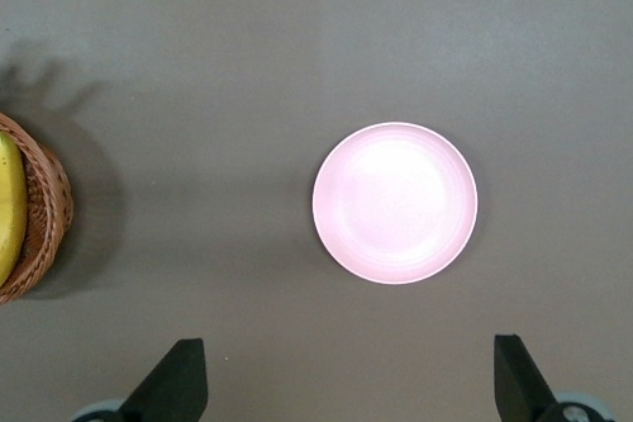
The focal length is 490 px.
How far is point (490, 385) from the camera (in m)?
0.64
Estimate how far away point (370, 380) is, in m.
0.64
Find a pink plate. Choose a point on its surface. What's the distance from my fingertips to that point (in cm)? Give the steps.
Where the fingertips would meet: at (350, 346), depth ≈ 16.4 cm
Pink plate: at (395, 202), depth ≈ 60.2 cm
Ahead = object depth − fingertip depth = 60.2 − 16.4 = 43.8 cm
Right of the fingertips ≈ 2.6 cm
Down from the fingertips ≈ -1.8 cm
Straight-line distance = √(ahead² + right² + down²) = √(43.8² + 2.6² + (-1.8)²) = 43.9 cm
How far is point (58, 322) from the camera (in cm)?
63.1
